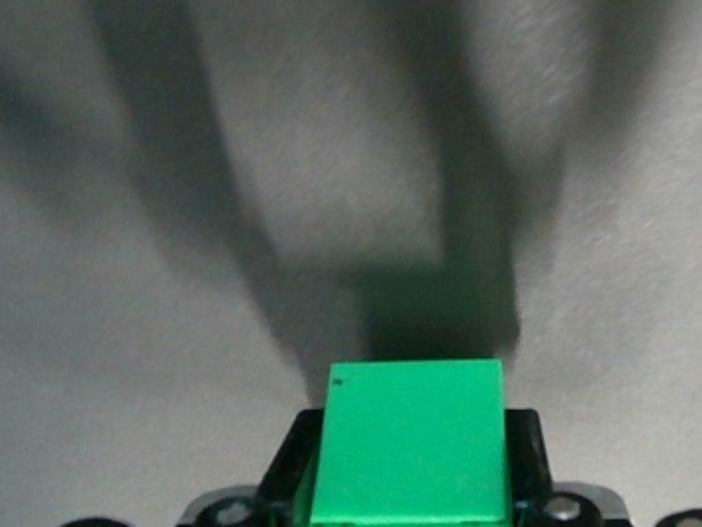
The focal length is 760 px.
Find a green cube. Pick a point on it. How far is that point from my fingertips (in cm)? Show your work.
Where the fingertips would meet: at (419, 485), depth ≈ 16.4 cm
Green cube: at (410, 502), depth ≈ 12.8 cm
Forward = object depth - fingertip depth = 12.8 - 16.4 = -3.6 cm
Right of the fingertips ≈ 0.1 cm
Down from the fingertips ≈ -1.1 cm
Straight-line distance = √(forward² + right² + down²) = √((-3.6)² + 0.1² + (-1.1)²) = 3.8 cm
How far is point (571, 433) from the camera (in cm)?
18.5
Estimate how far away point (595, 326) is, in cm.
15.9
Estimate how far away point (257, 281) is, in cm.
15.1
